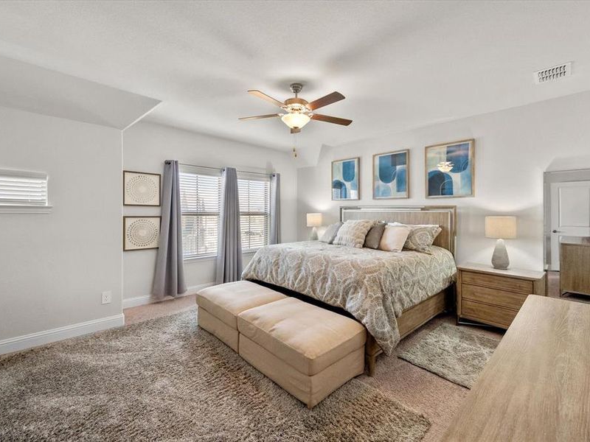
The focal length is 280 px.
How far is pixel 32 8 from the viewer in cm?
177

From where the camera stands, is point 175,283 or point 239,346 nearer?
point 239,346

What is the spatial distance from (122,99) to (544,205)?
4706 millimetres

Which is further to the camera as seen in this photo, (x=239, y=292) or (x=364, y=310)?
(x=239, y=292)

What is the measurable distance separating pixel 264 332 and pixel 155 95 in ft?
8.90

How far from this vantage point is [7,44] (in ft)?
7.01

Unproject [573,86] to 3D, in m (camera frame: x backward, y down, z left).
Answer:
(-2.81, -1.34, -2.78)

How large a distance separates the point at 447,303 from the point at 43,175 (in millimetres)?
4666

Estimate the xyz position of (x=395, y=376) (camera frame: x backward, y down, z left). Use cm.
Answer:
(-226, 124, -81)

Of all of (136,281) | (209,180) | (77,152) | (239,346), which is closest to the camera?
(239,346)

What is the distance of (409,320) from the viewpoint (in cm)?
279

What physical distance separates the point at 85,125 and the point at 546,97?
4972 millimetres

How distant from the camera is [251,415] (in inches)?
72.3

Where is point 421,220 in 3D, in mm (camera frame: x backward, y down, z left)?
(-4084, -4, -1830)

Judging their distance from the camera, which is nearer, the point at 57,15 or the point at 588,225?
the point at 57,15

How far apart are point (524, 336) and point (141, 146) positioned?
14.6 ft

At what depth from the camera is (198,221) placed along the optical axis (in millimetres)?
4672

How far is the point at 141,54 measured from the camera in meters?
2.28

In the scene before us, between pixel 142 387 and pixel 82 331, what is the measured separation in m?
1.43

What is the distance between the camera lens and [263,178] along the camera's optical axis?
5.45 metres

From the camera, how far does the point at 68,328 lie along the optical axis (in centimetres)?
293

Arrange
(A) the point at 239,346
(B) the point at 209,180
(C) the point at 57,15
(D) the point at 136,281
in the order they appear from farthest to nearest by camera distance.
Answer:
(B) the point at 209,180 → (D) the point at 136,281 → (A) the point at 239,346 → (C) the point at 57,15

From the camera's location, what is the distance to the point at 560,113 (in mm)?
3053
